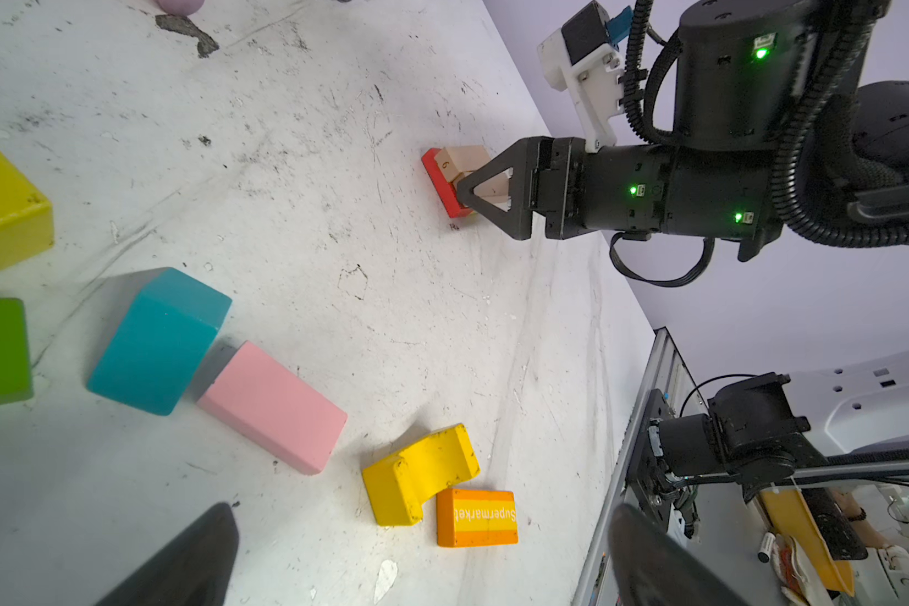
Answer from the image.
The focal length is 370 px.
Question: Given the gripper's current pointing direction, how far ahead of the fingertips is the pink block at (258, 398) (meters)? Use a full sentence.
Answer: Counting only the direction the gripper points, the pink block at (258, 398) is ahead of the jaw tips by 0.070 m.

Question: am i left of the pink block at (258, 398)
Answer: no

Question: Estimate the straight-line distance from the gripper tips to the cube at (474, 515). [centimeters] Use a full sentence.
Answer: The distance from the fingertips to the cube at (474, 515) is 14.4 cm.

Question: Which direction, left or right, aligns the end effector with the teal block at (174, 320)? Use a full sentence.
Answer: The teal block at (174, 320) lies to the gripper's left.

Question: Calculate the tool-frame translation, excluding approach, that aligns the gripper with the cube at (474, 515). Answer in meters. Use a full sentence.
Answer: Aligning the claw with the cube at (474, 515) in the gripper frame takes 0.030 m to the right and 0.111 m down.

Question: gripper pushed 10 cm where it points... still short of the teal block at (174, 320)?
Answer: no

